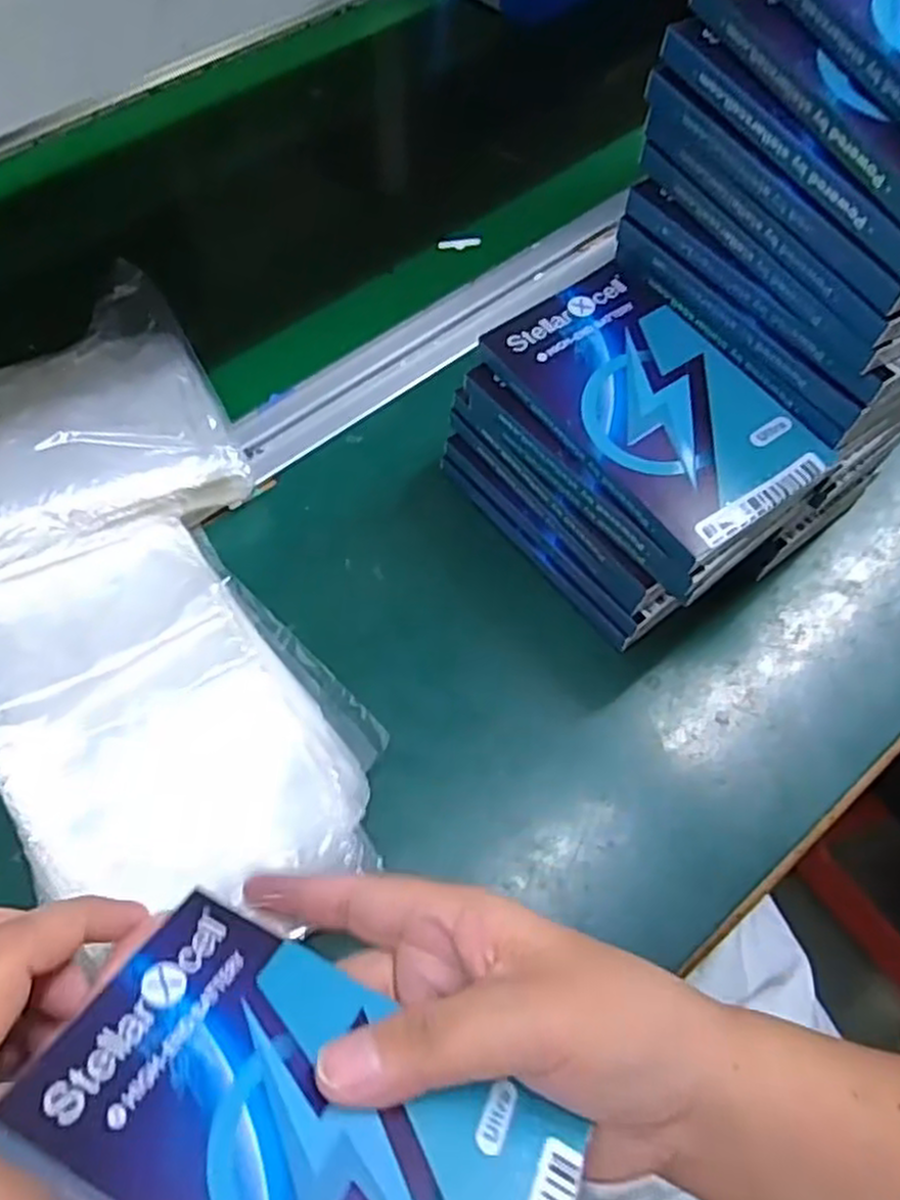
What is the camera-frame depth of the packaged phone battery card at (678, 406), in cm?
32.3
